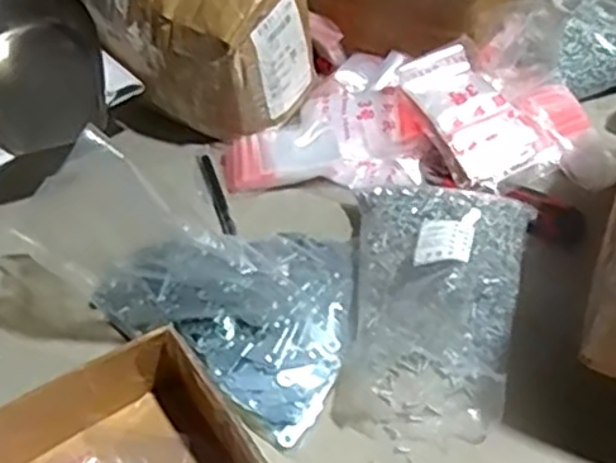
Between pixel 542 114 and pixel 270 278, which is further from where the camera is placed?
pixel 542 114

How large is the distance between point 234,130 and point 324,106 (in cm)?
9.4

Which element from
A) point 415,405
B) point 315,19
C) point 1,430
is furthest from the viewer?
point 315,19

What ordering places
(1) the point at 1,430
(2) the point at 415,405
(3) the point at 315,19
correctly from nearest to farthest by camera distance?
1. (1) the point at 1,430
2. (2) the point at 415,405
3. (3) the point at 315,19

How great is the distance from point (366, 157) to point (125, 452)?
1.187 ft

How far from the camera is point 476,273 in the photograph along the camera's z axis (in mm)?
621

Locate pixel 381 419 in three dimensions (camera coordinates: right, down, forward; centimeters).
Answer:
(5.7, 14.6, 59.6)

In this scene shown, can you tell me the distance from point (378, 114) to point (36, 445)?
0.434 metres

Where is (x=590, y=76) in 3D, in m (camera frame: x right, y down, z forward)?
(0.294, -0.161, 0.803)

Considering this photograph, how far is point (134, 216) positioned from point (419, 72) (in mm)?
311

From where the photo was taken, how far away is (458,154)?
72.5cm

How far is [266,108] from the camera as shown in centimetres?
75.6

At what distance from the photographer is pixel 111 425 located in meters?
0.590

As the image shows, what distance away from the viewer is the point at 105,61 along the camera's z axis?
71.8 cm

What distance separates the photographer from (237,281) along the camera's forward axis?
63.9 centimetres

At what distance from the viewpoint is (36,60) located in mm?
766

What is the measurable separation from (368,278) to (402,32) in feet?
1.149

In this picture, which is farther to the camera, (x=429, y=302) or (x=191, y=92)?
(x=191, y=92)

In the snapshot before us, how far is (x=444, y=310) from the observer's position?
62.4cm

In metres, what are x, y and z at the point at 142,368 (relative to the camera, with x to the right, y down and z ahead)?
(-0.126, 0.104, 0.582)

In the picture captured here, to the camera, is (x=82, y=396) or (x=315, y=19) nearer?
(x=82, y=396)

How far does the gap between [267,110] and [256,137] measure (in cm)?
2.8

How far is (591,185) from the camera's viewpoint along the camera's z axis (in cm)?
74.5
